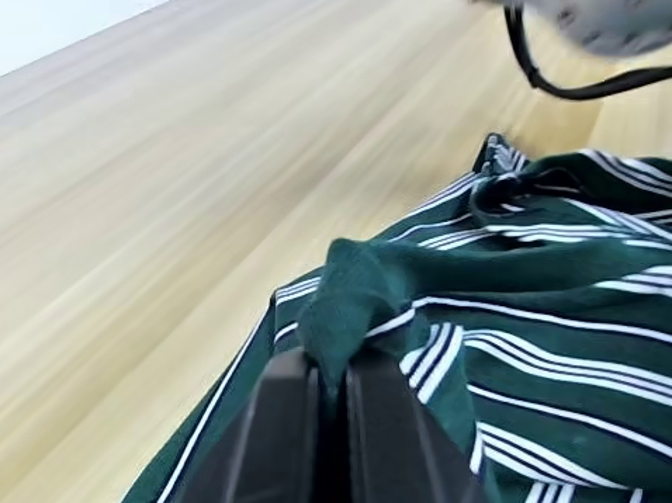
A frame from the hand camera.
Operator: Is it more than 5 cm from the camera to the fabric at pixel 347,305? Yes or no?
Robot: yes
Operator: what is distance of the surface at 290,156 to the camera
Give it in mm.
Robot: approximately 325 mm
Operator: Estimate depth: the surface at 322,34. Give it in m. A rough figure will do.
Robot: approximately 0.55 m
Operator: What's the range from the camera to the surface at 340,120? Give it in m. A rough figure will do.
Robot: approximately 0.36 m
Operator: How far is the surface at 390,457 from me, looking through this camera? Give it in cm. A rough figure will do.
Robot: approximately 6 cm
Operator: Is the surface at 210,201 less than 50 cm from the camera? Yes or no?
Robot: yes
